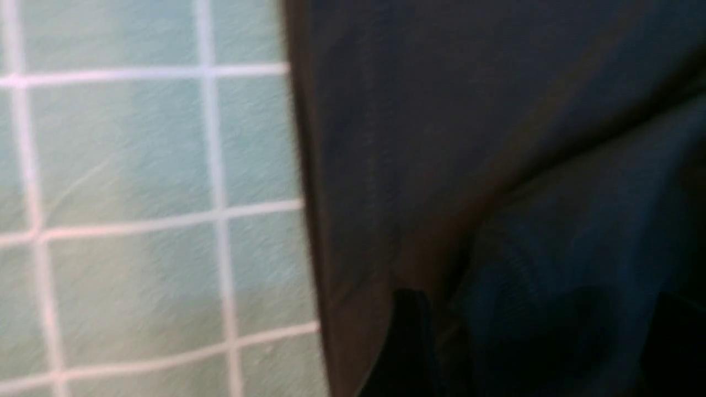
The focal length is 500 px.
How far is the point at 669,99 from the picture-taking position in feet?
0.56

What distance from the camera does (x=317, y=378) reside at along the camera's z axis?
0.15m

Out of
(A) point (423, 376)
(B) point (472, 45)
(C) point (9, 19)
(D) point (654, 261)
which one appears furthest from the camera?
(D) point (654, 261)

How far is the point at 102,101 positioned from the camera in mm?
128

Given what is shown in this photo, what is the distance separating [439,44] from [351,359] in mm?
99

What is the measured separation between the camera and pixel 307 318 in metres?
0.15

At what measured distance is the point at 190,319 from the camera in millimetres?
142

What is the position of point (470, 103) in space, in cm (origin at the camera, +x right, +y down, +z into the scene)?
(3.5, -3.1, 15.1)

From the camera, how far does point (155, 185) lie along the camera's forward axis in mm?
134

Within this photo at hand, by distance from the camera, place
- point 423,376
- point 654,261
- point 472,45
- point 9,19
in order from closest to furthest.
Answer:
point 423,376
point 9,19
point 472,45
point 654,261

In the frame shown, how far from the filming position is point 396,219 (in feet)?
0.50

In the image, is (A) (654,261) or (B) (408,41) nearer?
(B) (408,41)

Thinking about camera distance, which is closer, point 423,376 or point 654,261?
point 423,376

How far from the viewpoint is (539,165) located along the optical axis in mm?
163

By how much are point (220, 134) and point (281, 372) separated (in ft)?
0.24

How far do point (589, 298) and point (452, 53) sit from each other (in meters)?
0.09

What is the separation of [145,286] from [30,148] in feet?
0.15

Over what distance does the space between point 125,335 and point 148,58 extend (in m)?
0.07

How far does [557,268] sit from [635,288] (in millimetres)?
33

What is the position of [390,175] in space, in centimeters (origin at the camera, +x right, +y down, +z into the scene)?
(1.1, -0.9, 14.8)

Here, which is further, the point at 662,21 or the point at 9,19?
the point at 662,21

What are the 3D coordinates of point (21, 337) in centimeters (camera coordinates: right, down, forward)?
(-8.7, 3.5, 13.1)

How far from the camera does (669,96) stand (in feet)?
0.56
